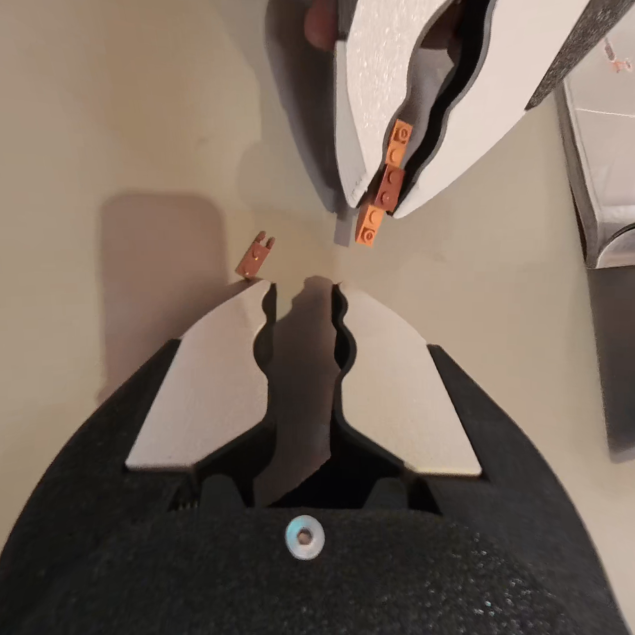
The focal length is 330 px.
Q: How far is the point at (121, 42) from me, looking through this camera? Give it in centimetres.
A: 13.2 centimetres
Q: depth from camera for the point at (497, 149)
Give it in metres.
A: 0.197 metres
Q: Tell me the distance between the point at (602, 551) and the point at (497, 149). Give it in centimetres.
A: 24.2 centimetres
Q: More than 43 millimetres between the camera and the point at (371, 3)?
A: Yes
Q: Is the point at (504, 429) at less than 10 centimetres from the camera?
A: Yes
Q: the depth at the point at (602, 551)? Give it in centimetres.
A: 20.1 centimetres
